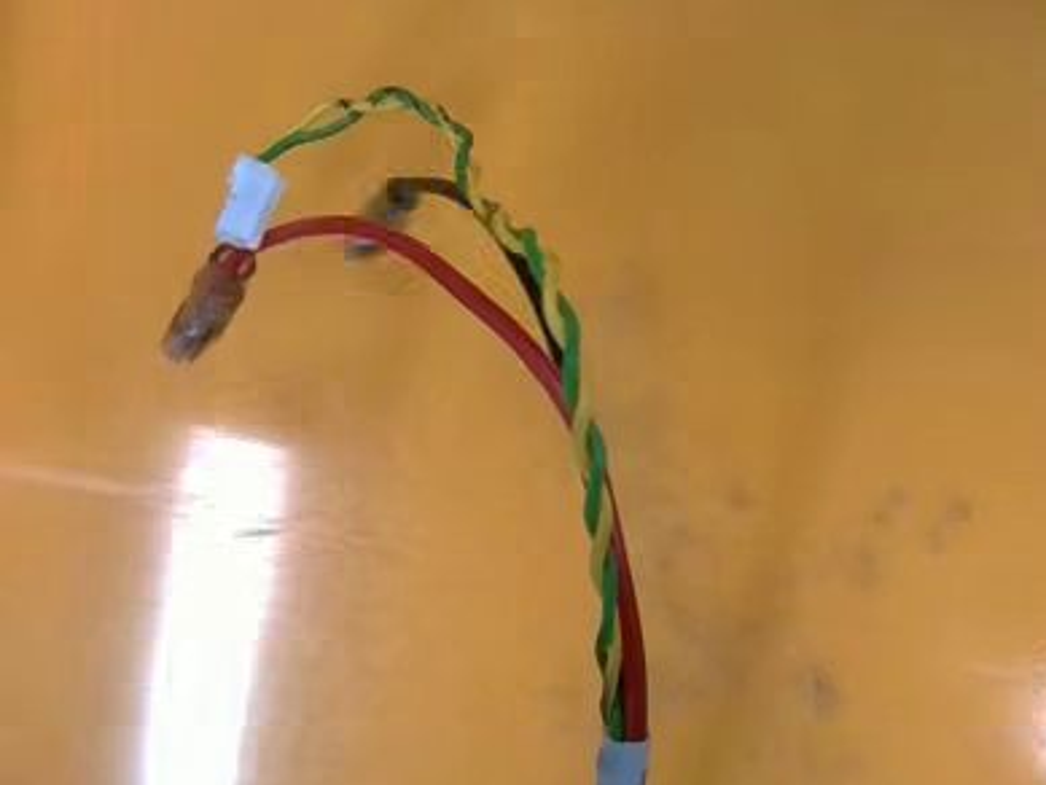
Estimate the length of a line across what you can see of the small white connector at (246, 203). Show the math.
Actual size ≈ 1.3 cm
Edges: (228, 243), (264, 165)
Size in pixels = √((264 − 228)² + (243 − 165)²) = 86 px
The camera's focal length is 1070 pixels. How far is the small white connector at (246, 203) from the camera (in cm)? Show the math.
Depth = focal length × actual size ÷ size in pixels = 1070 × 1.3 ÷ 86 = 16.2 cm
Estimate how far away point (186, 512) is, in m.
0.17
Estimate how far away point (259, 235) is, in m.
0.16
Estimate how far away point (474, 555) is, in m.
0.17
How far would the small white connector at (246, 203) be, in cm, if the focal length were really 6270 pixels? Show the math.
Depth = focal length × actual size ÷ size in pixels = 6270 × 1.3 ÷ 86 = 94.8 cm
